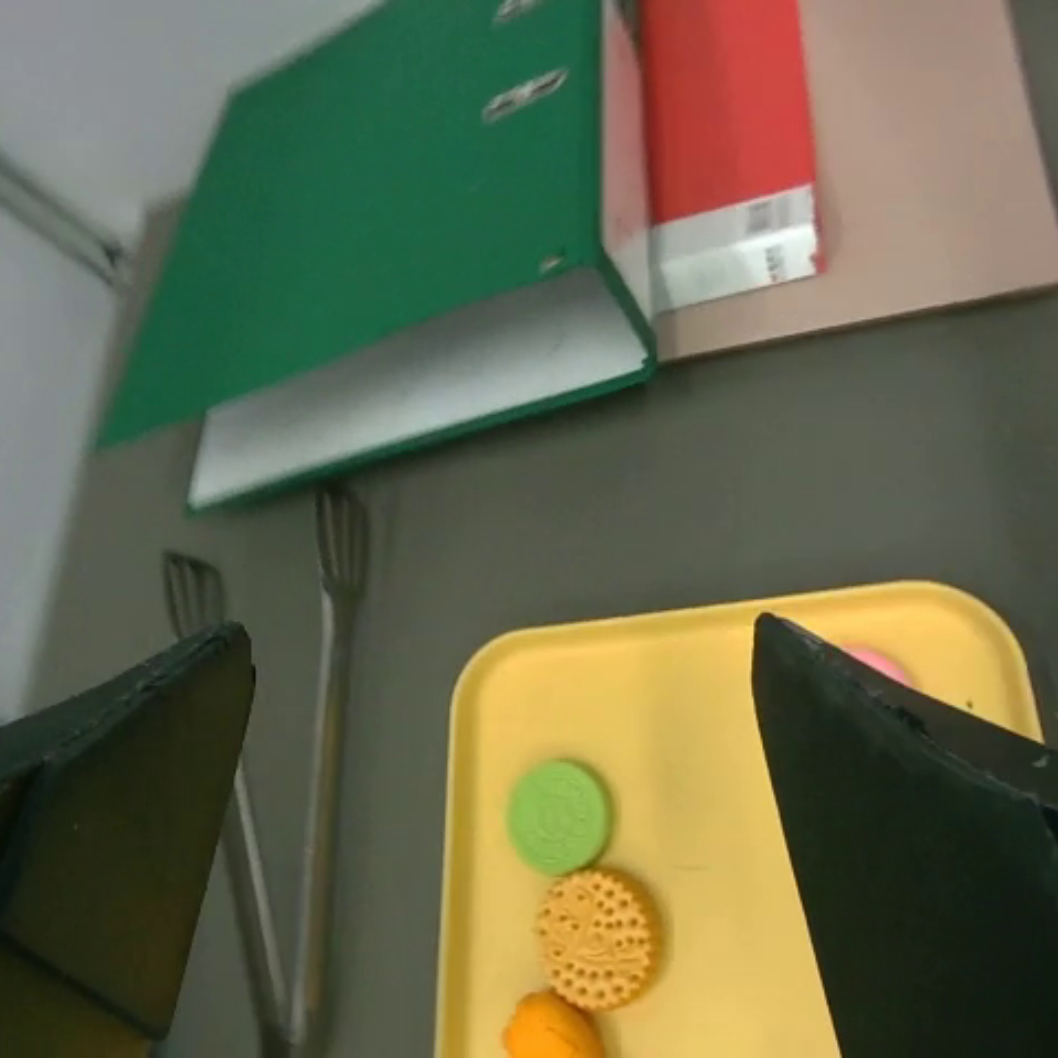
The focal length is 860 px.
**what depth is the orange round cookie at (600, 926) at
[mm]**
Somewhere near 314 millimeters.

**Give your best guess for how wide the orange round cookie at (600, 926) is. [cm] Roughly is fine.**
Somewhere near 5 centimeters.

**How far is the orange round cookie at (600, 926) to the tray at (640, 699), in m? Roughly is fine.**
They're about 0.09 meters apart.

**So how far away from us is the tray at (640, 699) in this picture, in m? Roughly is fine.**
About 0.35 meters from the camera.

